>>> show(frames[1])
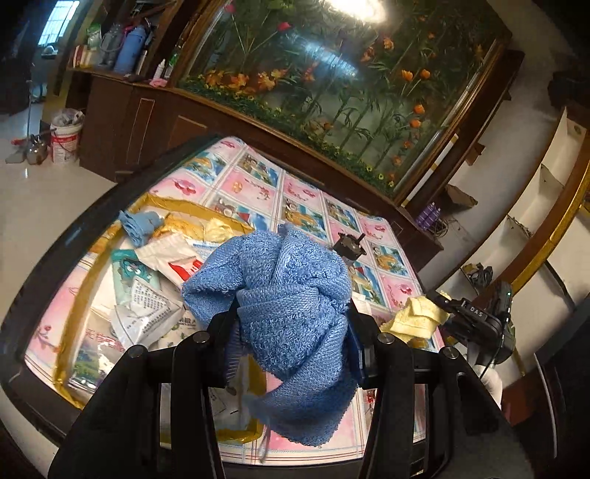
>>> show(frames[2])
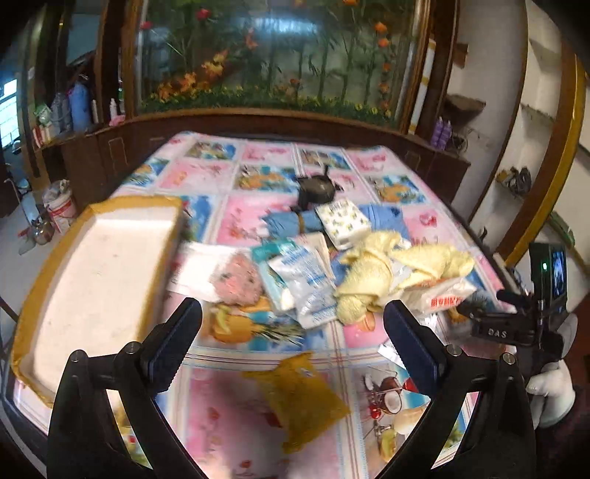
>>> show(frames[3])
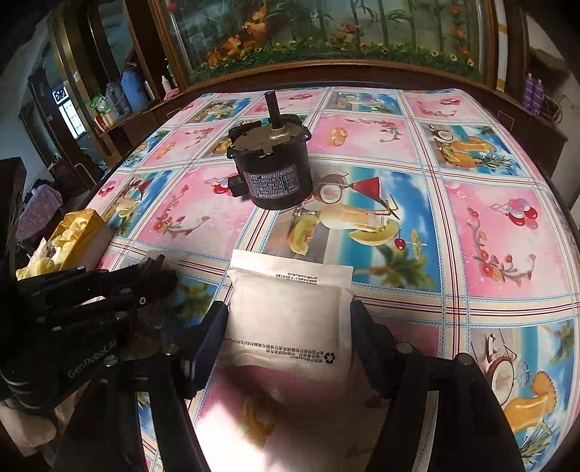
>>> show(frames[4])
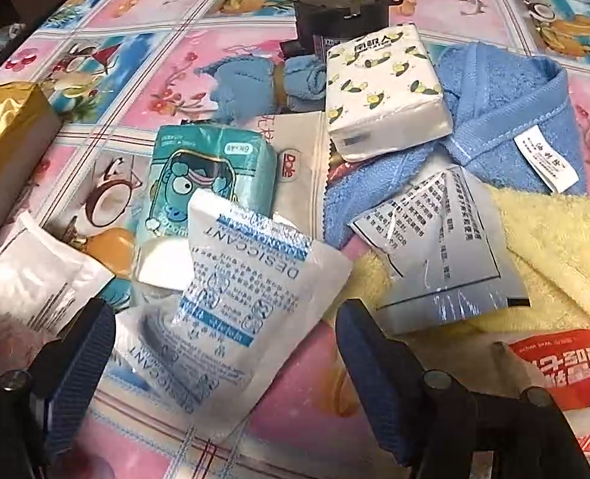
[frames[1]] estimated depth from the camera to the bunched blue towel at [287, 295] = 8 cm
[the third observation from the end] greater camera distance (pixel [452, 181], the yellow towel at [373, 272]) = Pixel [452, 181]
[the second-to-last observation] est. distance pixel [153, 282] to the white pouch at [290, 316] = 10 cm
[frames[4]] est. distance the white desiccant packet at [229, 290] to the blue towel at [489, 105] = 15 cm
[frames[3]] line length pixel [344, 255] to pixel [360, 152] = 14 cm
